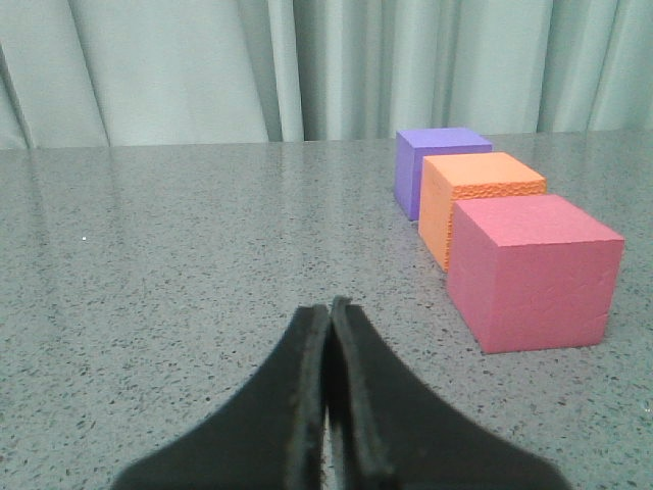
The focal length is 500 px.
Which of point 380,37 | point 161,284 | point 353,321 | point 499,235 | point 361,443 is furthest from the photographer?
point 380,37

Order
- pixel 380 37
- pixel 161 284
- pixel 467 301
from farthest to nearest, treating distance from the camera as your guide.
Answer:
pixel 380 37, pixel 161 284, pixel 467 301

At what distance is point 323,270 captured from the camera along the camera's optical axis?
1.067 ft

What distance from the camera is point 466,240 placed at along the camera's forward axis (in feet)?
0.852

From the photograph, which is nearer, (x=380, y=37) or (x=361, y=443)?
(x=361, y=443)

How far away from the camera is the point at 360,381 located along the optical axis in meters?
0.082

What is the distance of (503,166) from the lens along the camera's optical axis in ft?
1.069

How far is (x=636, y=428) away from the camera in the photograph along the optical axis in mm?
201

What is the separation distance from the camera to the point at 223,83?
0.603 meters

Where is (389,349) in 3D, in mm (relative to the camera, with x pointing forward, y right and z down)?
(95, 12, 24)

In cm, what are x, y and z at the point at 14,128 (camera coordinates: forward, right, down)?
(61.2, -37.9, -11.4)

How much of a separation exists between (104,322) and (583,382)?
0.242m

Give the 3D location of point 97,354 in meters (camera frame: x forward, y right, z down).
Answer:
(0.250, -0.114, 0.066)

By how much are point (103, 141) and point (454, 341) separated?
52.8 cm

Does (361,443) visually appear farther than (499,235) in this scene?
No

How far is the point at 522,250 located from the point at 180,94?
1.621ft

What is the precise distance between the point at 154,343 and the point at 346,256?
13.8 cm

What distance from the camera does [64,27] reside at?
56.1cm

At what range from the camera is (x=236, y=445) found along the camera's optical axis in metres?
0.063

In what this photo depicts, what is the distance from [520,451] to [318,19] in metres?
0.598

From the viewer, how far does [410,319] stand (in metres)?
0.273

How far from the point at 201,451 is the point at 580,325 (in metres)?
0.229

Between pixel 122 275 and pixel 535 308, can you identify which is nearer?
pixel 535 308
